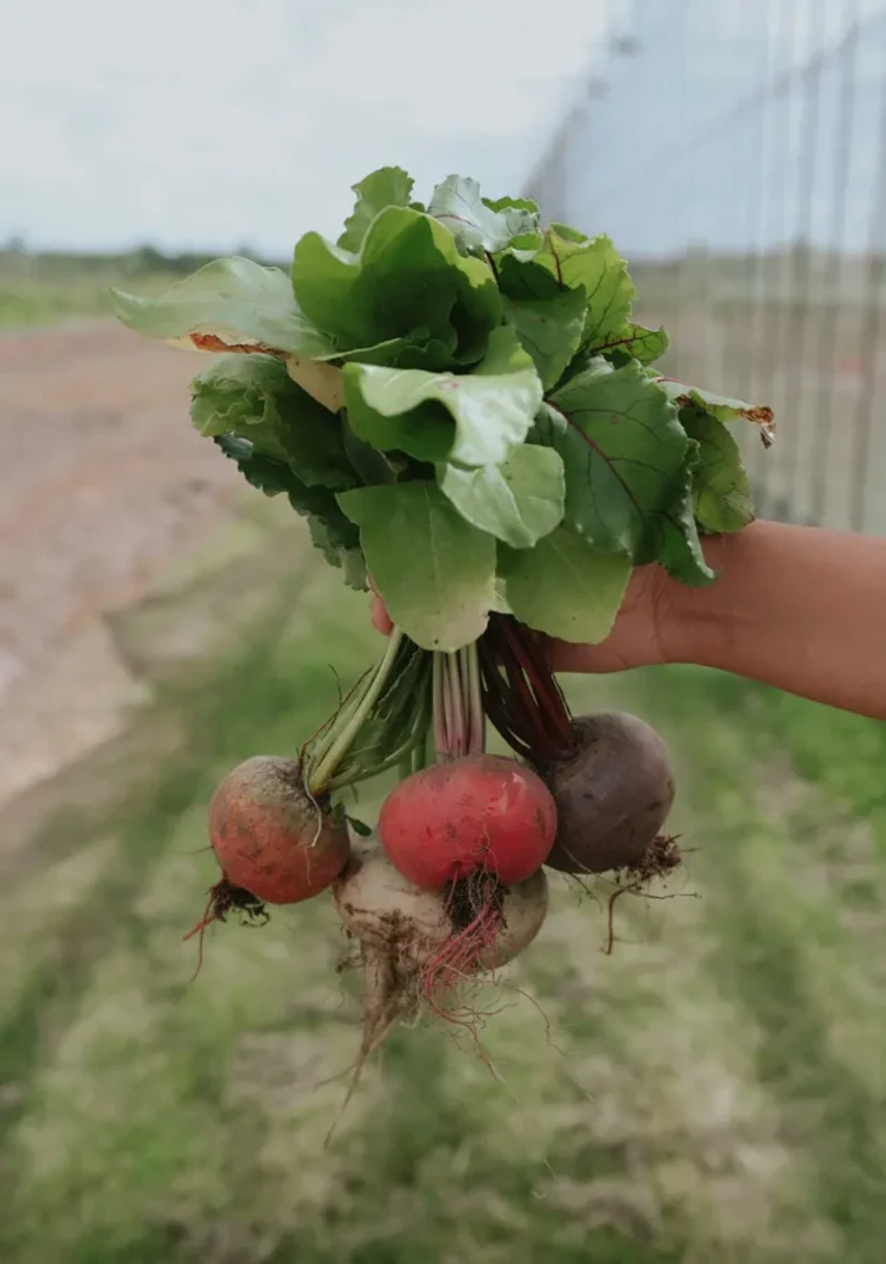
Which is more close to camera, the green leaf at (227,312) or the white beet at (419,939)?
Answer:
The green leaf.
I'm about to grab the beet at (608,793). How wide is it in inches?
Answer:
Around 2.8 inches.
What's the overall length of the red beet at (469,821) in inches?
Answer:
Around 2.9 inches.
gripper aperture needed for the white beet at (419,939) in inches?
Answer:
Around 3.3 inches.
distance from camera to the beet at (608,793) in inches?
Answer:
Around 27.2 inches.
